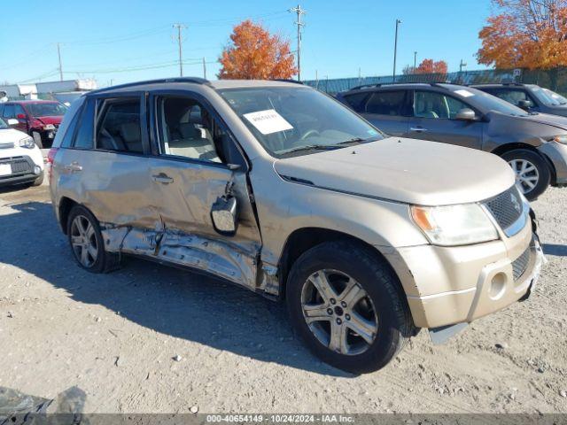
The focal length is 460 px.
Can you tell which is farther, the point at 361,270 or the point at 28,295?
the point at 28,295

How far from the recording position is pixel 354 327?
2834mm

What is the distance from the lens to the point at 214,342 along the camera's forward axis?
3375 mm

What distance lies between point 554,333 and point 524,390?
2.48 ft

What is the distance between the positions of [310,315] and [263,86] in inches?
81.2

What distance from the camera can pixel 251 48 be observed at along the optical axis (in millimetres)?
40594

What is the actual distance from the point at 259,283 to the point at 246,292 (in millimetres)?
884

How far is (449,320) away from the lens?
2564mm

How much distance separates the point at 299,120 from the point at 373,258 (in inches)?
59.6

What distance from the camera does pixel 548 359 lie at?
297cm

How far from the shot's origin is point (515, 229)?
9.26 feet

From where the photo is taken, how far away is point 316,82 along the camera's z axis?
37625mm

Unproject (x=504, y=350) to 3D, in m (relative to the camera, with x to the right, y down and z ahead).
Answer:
(1.49, 0.93, 3.08)

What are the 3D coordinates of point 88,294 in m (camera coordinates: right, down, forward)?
(-1.83, 0.77, 4.30)

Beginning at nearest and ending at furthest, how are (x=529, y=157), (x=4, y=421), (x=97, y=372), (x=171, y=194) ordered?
1. (x=4, y=421)
2. (x=97, y=372)
3. (x=171, y=194)
4. (x=529, y=157)

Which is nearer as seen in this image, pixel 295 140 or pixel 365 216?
pixel 365 216

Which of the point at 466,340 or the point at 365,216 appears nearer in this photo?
the point at 365,216

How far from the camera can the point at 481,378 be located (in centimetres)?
283

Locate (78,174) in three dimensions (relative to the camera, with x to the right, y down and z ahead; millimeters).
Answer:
(-2073, -381, 4633)

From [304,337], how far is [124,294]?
6.59ft

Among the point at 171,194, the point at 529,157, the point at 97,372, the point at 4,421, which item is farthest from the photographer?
the point at 529,157

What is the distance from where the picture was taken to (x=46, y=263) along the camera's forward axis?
5.12 metres

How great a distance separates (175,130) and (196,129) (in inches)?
7.5
